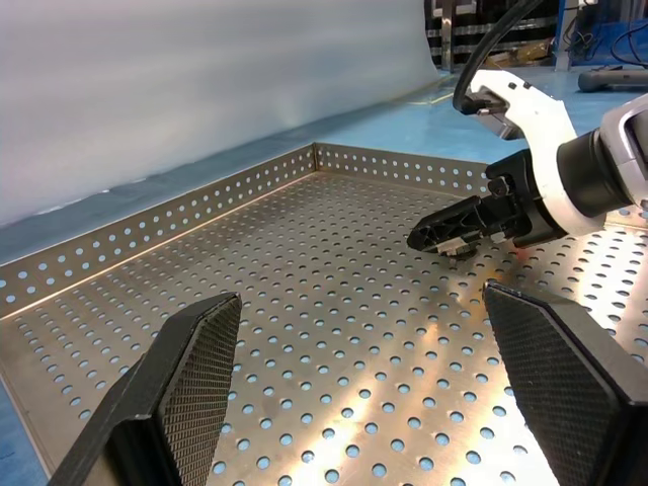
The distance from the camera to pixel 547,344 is 8 centimeters.
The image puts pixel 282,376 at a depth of 22 centimeters.
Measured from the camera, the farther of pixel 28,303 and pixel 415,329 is pixel 28,303.
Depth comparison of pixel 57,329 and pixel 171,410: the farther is pixel 57,329.
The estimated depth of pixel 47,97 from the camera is 47 centimeters.
